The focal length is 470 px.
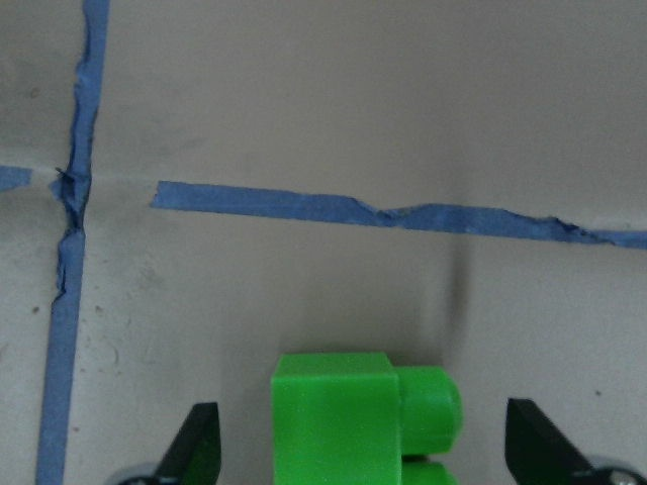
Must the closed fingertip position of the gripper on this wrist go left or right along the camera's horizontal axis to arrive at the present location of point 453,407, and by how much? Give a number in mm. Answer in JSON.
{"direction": "right", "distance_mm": 27}

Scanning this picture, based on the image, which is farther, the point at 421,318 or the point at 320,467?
the point at 421,318

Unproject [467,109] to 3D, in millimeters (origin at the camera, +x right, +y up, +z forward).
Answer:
(50, 47, 171)

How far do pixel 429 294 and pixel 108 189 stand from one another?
0.12 m

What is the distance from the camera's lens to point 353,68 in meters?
0.17

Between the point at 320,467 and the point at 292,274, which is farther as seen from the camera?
the point at 292,274

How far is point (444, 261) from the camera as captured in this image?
0.17 m

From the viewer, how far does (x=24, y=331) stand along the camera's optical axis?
0.17 m

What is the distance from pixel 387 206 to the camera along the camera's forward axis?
170 millimetres

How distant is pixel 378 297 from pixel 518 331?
52mm

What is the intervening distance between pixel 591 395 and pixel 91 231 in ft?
0.63

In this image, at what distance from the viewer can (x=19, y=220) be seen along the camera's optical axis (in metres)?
0.17

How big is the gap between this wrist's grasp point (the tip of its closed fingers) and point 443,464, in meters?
0.04

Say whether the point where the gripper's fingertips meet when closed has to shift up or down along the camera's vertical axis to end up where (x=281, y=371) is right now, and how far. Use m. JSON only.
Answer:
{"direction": "up", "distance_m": 0.019}

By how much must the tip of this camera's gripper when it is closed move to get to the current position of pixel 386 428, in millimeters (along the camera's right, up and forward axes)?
(6, 5, -24)

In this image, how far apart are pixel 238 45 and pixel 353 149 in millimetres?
57

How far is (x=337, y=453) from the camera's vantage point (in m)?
0.14

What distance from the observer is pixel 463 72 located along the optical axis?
171 millimetres

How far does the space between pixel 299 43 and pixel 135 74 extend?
0.06 m

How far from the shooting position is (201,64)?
172 mm

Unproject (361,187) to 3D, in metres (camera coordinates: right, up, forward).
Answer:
(0.012, 0.019, 0.170)

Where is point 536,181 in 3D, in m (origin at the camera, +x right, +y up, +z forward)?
(0.075, 0.021, 0.170)

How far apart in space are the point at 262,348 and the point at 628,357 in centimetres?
13.3

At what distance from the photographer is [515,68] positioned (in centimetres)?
17.1

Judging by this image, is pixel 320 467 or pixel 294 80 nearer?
pixel 320 467
